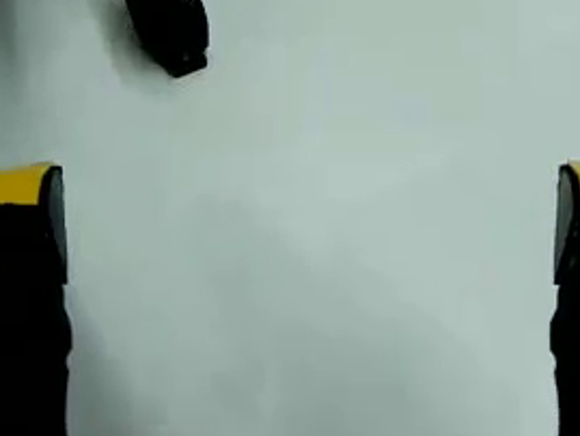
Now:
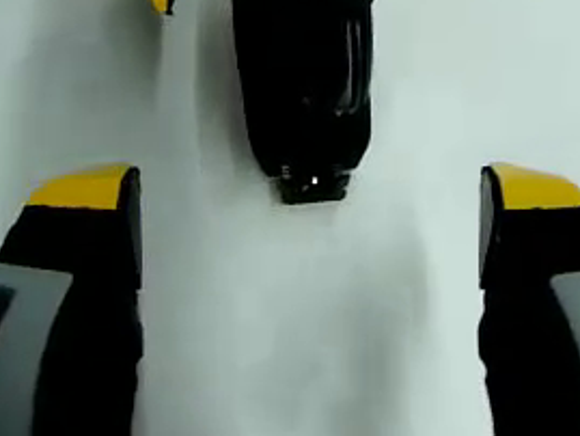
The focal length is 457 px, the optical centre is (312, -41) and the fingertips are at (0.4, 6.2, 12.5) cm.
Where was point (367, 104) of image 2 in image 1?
[200, 5]
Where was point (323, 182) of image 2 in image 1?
[192, 51]
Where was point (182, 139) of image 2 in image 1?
[99, 72]
